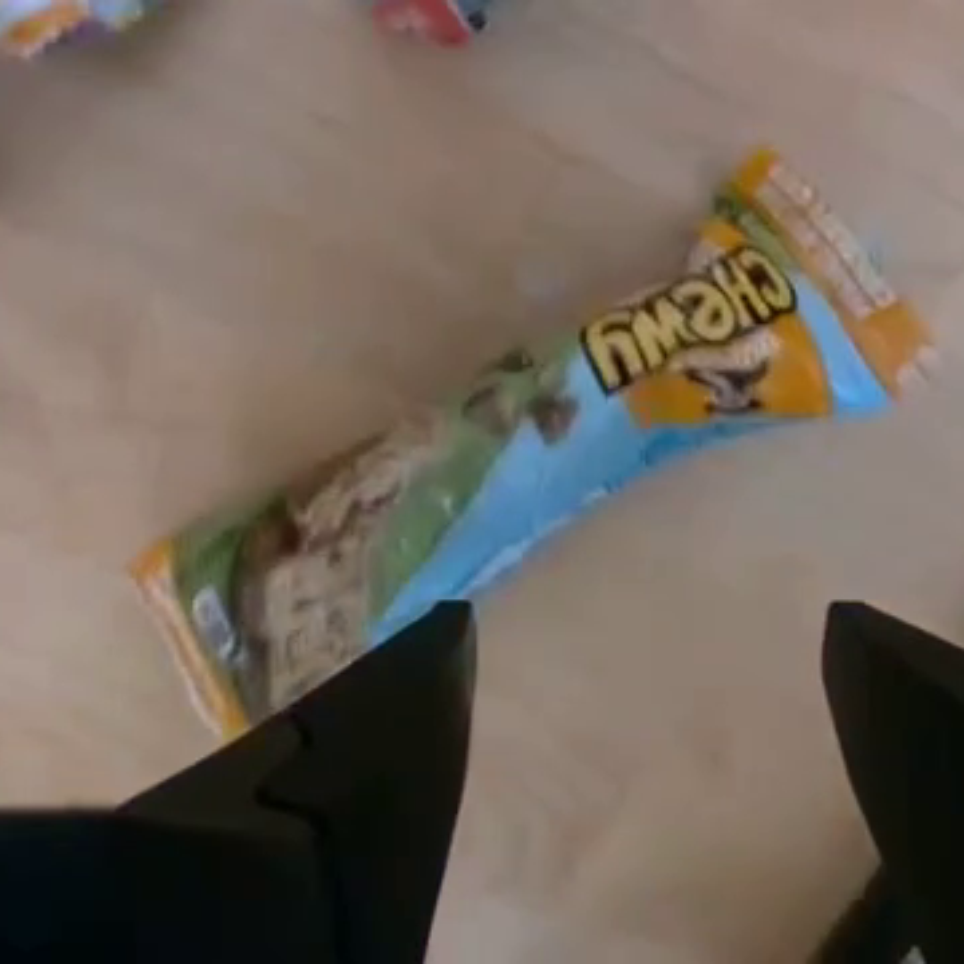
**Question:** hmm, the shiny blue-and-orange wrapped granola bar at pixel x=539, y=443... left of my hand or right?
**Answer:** left

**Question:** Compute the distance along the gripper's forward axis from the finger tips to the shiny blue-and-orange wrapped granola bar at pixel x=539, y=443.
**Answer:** 32 mm

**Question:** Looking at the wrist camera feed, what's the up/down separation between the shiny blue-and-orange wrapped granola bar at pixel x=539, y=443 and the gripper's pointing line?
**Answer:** 15 mm up

